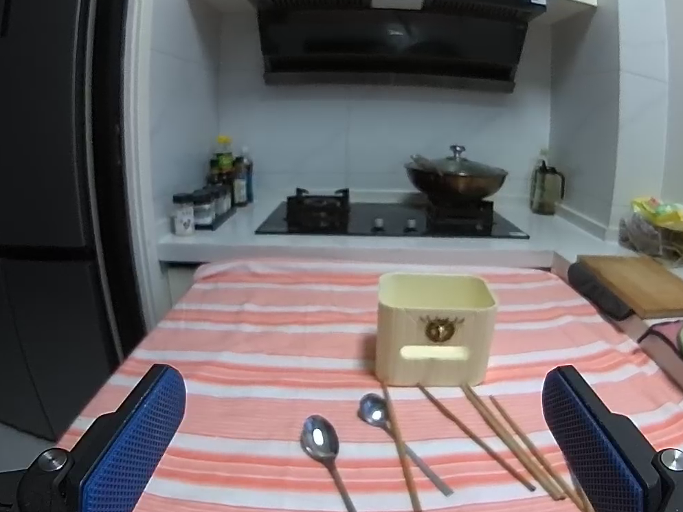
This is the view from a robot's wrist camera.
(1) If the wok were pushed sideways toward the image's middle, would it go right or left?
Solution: Left
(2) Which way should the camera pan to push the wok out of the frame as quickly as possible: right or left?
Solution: Left
